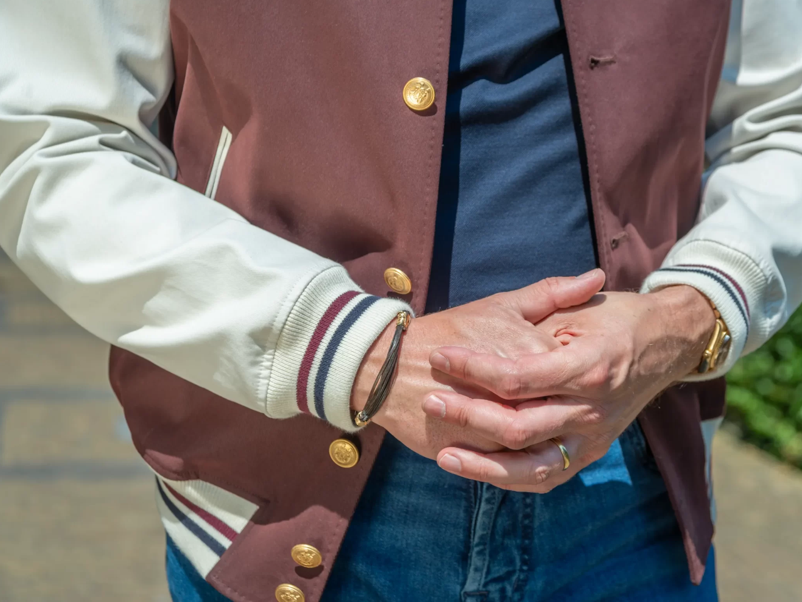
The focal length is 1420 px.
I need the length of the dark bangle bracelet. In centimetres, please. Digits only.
6.8
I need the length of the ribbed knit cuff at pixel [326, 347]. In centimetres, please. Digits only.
8.1
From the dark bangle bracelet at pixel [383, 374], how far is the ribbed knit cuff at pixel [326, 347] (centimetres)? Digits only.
3.5
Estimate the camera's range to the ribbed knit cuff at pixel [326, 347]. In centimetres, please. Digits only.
78.4
